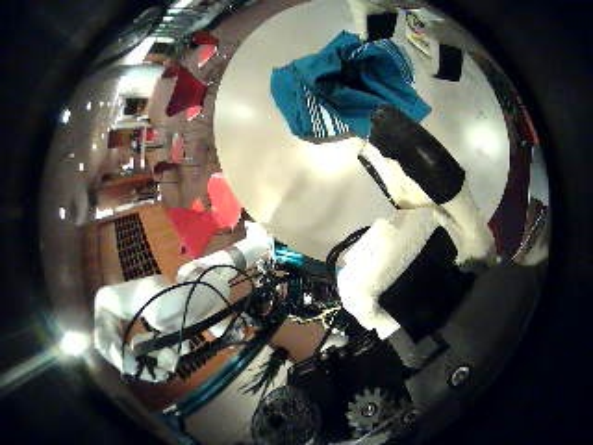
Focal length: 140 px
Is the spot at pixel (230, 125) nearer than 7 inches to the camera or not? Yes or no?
no
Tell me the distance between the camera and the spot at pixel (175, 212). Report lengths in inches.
37.1 inches
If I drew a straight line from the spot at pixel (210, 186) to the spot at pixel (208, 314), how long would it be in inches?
43.4 inches
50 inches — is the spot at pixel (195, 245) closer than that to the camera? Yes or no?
yes
